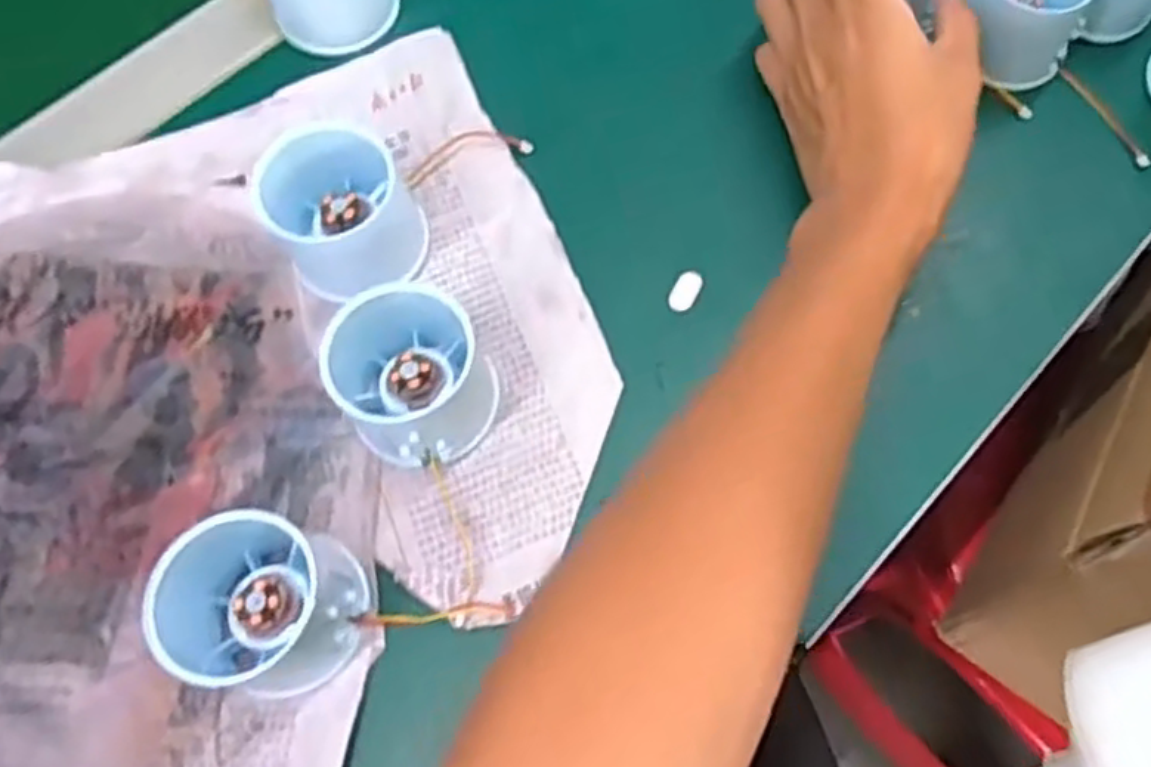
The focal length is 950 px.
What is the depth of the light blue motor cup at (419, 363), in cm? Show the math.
Edges: (367, 292), (453, 464)
Physical size ≈ 7.1 cm
Apparent size = √((453 - 367)² + (464 - 292)²) = 192 px
Depth = focal length · physical size / apparent size = 950 · 7.1 / 192 = 35.1 cm
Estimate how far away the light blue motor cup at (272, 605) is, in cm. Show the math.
Edges: (142, 601), (375, 601)
Physical size ≈ 7.6 cm
Apparent size = 375 - 142 = 233 px
Depth = focal length · physical size / apparent size = 950 · 7.6 / 233 = 31.0 cm
